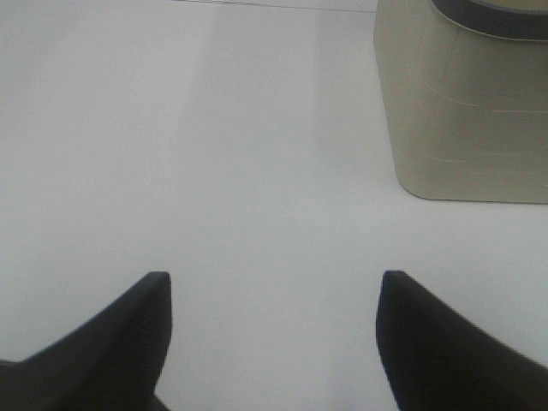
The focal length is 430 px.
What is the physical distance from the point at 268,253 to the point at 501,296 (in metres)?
0.203

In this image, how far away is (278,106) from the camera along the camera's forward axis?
51.9 centimetres

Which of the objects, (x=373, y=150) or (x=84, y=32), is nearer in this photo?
(x=373, y=150)

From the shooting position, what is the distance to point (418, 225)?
16.28 inches

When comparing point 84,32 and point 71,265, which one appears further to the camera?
point 84,32

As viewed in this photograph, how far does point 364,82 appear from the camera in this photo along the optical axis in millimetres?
548

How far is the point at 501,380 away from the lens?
0.226ft

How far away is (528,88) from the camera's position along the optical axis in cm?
31.8

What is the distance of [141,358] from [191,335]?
266 millimetres

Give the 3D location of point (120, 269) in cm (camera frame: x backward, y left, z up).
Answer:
(-38.3, 13.7, -7.0)

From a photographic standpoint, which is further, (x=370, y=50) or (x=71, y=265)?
(x=370, y=50)

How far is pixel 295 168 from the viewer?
45.8 cm

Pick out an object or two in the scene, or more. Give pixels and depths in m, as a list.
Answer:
- white table (214, 171): 0.453 m

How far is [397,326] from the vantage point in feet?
0.348

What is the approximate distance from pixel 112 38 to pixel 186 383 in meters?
0.481

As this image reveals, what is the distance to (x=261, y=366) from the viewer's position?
0.332 metres

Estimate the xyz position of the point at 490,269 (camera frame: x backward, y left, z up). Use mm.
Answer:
(-385, -192, -70)

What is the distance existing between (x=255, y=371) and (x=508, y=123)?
27.9cm
